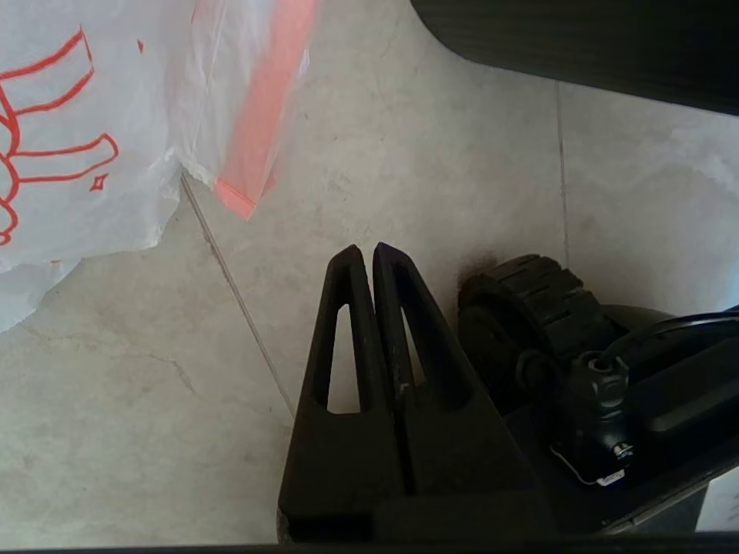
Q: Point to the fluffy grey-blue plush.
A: I don't see a fluffy grey-blue plush.
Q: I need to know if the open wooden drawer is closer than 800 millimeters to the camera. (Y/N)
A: I can't find the open wooden drawer in this picture.
